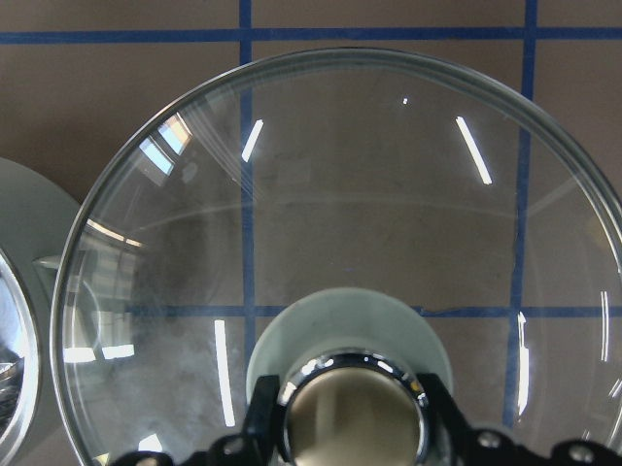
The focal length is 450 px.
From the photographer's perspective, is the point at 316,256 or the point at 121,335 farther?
the point at 316,256

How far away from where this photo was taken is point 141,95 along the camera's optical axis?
1.265 ft

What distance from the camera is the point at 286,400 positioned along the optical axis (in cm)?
13.5

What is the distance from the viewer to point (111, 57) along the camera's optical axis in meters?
0.382

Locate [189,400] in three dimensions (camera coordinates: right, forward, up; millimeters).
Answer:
(-70, 246, -94)

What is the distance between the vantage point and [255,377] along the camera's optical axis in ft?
0.532

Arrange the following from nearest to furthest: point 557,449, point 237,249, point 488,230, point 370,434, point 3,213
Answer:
point 557,449 < point 370,434 < point 3,213 < point 237,249 < point 488,230

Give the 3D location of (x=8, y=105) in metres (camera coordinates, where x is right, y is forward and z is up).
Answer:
(-0.268, 0.388, 0.109)

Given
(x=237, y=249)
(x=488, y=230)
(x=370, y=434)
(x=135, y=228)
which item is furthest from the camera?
(x=488, y=230)

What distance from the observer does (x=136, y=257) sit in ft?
0.752

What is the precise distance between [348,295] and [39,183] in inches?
11.29

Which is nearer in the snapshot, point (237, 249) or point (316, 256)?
point (237, 249)

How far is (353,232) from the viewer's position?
36.2 centimetres

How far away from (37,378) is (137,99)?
23.2cm

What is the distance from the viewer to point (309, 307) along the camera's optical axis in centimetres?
16.2

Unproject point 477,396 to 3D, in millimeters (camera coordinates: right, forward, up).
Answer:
(145, 404, -150)

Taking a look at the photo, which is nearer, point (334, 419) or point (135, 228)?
point (334, 419)

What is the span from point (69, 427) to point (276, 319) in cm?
11.5

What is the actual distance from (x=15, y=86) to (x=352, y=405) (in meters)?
0.411

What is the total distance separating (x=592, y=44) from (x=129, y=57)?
1.284 ft

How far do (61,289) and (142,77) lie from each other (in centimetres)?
24.6

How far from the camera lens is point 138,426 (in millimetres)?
223

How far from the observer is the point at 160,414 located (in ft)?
0.765
